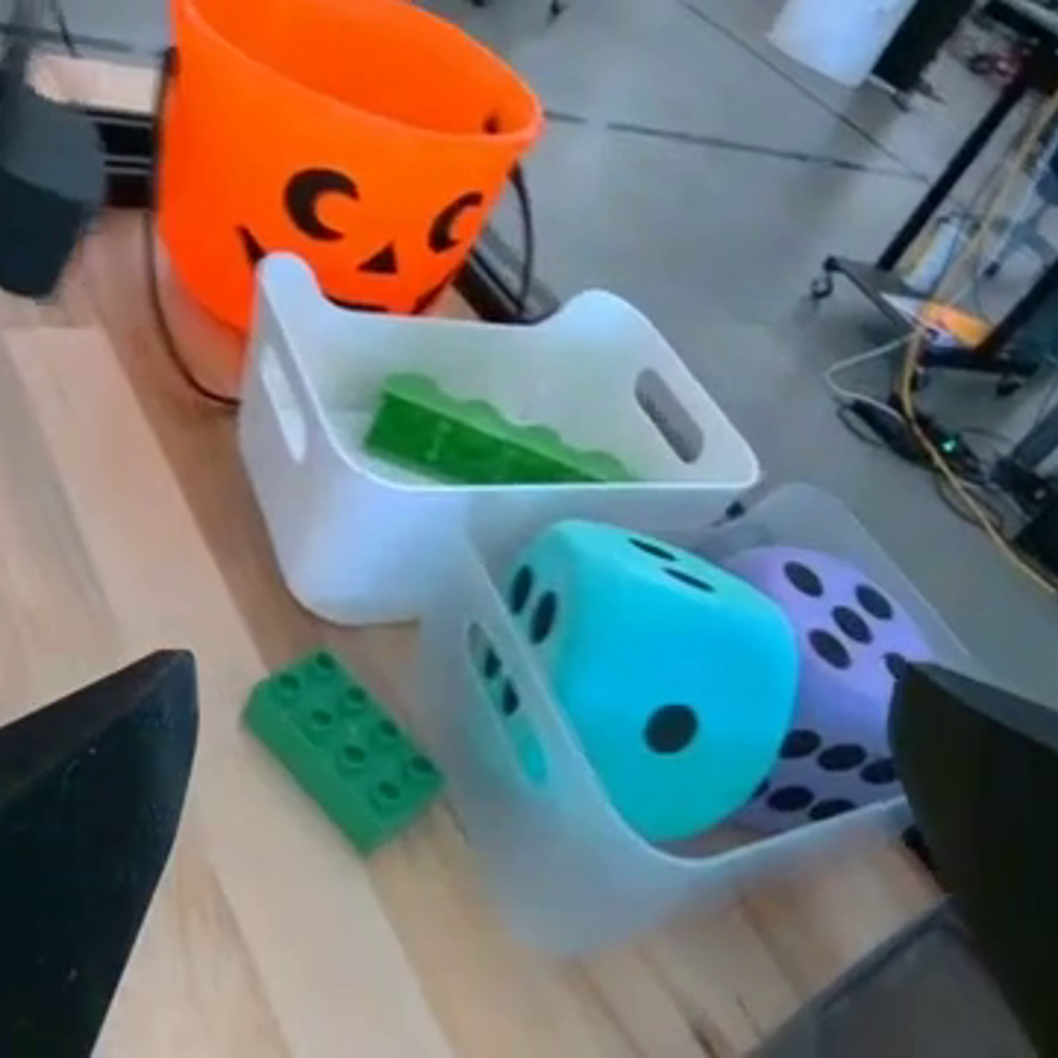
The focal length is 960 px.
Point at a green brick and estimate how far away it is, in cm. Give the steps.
Location: (348, 747)
Edge pixels: (274, 671), (409, 822)
Apparent size = √((409 - 274)² + (822 - 671)²) = 203 px
Real size ≈ 6.6 cm
Distance = focal length · real size / apparent size = 960 · 6.6 / 203 = 31.2 cm
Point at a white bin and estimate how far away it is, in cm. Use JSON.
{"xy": [312, 504], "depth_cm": 33.6}
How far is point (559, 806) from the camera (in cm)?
26.9
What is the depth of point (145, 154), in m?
0.532
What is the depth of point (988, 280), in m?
3.408
